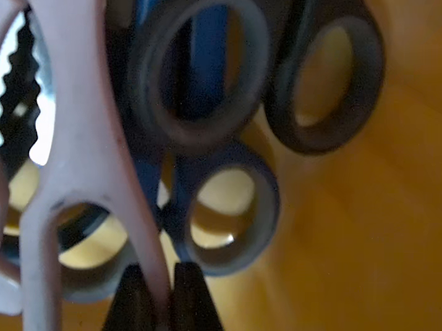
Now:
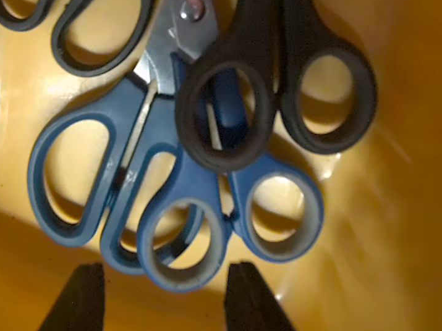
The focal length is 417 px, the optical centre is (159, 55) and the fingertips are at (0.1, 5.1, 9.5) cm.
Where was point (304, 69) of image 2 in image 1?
[317, 35]
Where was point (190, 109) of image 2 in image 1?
[160, 50]
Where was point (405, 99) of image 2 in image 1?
[417, 114]
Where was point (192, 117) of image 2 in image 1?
[161, 62]
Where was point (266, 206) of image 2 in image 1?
[211, 203]
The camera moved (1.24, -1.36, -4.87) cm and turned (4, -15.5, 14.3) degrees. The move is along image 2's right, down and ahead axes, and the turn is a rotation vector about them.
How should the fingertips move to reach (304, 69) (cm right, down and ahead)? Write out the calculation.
In image 1: (317, 35)
Lens distortion: small
With the camera's turn undone = (317, 35) rotated by (-4, 15.5, -14.3) degrees = (454, 3)
Parallax in x = 454 − 304 = 150 px
Pixels from centre = 454 − 159 = 295 px
Depth = (focal length × move right − pixels from centre × move ahead) / parallax = (417 × 1.24 − 295 × (-4.87)) / 150 = (517.08 − (-1436.65)) / 150 = 1953.73 / 150 = 13.0 cm
Right of the camera = (x − centre x) × depth / focal length = (304 − 159) × 13.0 / 417 = 4.5 cm
Down from the camera = (y − centre y) × depth / focal length = (69 − 55) × 13.0 / 417 = 0.4 cm
Offset = (right, down, depth) − fingertips = (4.5, 0.4, 13.0) − (0.1, 5.1, 9.5) = (4.4, -4.7, 3.5) cm
Would closing now pinch that exact spot? no
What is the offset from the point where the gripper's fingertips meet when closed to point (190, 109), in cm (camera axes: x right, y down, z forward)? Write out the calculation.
In image 1: (160, 50)
Lens distortion: small
With the camera's turn undone = (160, 50) rotated by (-4, 15.5, -14.3) degrees = (277, 65)
Parallax in x = 277 − 190 = 87 px
Pixels from centre = 277 − 159 = 118 px
Depth = (focal length × move right − pixels from centre × move ahead) / parallax = (417 × 1.24 − 118 × (-4.87)) / 87 = (517.08 − (-574.66)) / 87 = 1091.74 / 87 = 12.5 cm
Right of the camera = (x − centre x) × depth / focal length = (190 − 159) × 12.5 / 417 = 0.9 cm
Down from the camera = (y − centre y) × depth / focal length = (109 − 55) × 12.5 / 417 = 1.6 cm
Offset = (right, down, depth) − fingertips = (0.9, 1.6, 12.5) − (0.1, 5.1, 9.5) = (0.8, -3.5, 3.0) cm
Would closing now pinch that exact spot? no
